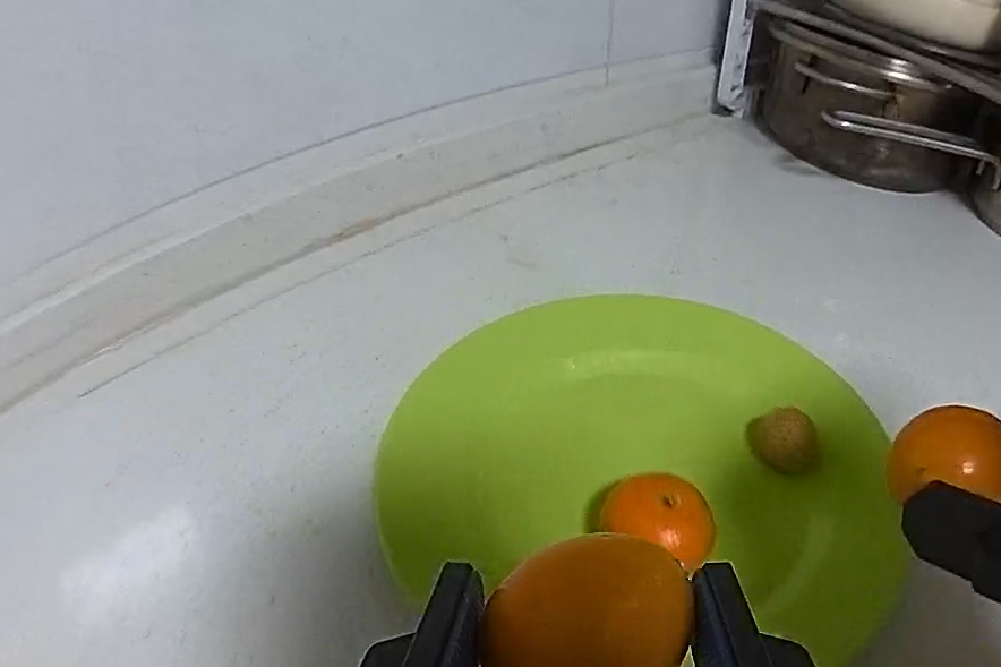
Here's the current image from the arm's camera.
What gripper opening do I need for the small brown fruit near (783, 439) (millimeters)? 30 mm
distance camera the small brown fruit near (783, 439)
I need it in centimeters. 28.8 cm
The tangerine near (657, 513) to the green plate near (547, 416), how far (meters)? 0.091 m
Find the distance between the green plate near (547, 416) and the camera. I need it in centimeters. 31.3 cm
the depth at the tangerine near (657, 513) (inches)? 9.4 in
